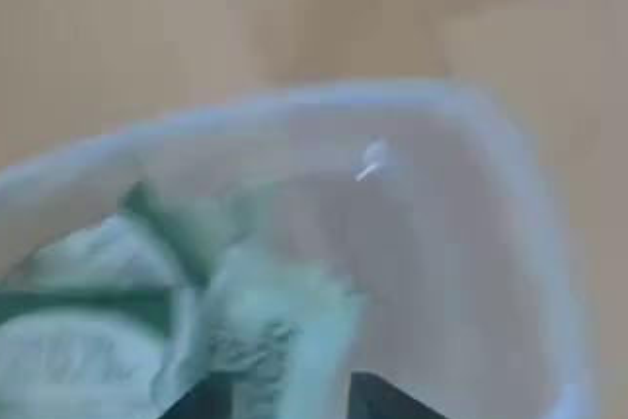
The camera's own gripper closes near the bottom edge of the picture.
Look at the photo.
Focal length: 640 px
Input: TCP to the bin near x=521, y=240, side/vertical/depth components, in centimetres?
Output: right 6.8cm, up 1.1cm, forward 6.8cm
